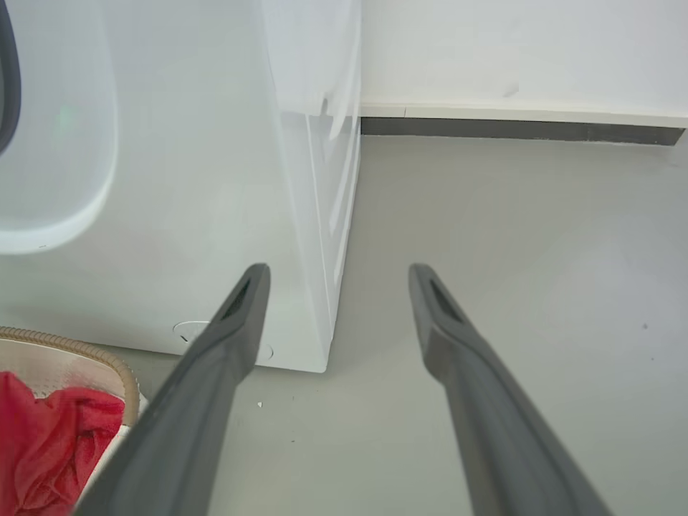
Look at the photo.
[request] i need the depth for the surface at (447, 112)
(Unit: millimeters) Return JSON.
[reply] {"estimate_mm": 766}
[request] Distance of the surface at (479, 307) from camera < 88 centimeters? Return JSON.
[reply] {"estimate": true}
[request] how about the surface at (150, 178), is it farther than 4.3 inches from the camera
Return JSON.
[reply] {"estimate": true}
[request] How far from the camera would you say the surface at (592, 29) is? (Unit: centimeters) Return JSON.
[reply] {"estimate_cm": 60.8}
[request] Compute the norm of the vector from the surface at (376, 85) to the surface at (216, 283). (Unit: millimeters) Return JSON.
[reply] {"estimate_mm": 628}
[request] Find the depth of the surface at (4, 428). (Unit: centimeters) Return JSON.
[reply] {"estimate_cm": 33.6}
